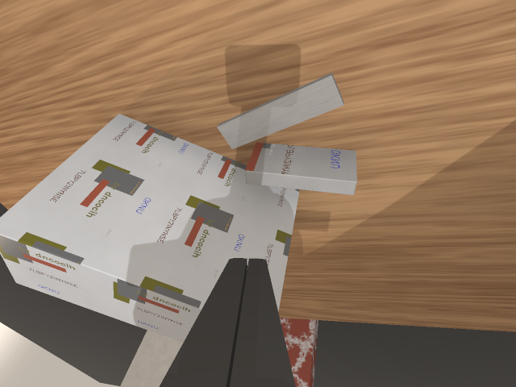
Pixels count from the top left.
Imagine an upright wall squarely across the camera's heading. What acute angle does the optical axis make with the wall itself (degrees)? Around 44°
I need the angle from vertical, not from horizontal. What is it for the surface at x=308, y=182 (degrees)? Around 90°
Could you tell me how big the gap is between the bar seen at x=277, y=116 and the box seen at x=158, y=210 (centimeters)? Around 1.6 cm
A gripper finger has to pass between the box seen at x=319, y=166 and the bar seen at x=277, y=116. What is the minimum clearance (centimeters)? Around 0.5 cm
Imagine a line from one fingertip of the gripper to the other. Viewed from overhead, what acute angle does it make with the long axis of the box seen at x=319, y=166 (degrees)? Around 1°
